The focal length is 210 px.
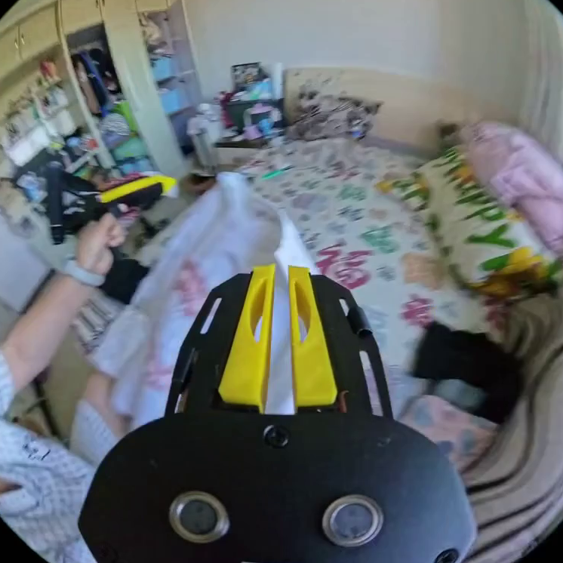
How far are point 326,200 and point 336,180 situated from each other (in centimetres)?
22.7

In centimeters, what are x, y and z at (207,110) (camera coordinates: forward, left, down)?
(156.7, 70.5, -164.0)

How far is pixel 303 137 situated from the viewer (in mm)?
1497

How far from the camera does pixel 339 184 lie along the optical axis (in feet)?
3.718

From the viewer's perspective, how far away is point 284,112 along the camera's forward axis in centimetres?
160.4

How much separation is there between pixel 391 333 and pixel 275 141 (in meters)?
1.656

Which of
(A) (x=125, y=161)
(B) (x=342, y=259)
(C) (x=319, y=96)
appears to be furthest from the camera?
(A) (x=125, y=161)

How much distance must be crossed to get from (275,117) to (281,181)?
93.7 cm

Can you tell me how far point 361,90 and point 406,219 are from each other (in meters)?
1.254

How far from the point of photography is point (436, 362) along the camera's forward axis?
1.693ft

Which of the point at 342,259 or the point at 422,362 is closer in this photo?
the point at 422,362

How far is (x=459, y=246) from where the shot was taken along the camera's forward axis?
650mm

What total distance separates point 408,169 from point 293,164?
797mm

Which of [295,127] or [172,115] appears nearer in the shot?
[295,127]

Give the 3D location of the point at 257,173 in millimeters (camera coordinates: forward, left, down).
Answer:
(1318, 159, -731)

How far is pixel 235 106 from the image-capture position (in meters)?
1.544

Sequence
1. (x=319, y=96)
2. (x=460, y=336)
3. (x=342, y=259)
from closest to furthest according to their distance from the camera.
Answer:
(x=460, y=336) < (x=342, y=259) < (x=319, y=96)

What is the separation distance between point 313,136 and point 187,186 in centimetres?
136.7

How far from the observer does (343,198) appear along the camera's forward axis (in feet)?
3.435

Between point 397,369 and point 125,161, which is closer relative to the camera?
point 397,369

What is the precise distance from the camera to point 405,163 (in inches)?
47.94

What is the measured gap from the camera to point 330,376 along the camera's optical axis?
0.065 meters

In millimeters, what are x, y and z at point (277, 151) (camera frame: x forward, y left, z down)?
(1429, 28, -984)
